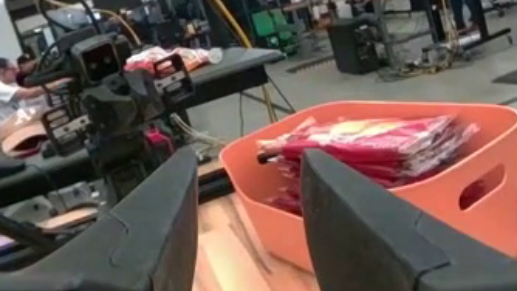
Of the basket located at (x=458, y=194) and the bags located at (x=373, y=141), the fingertips are closer to the basket.
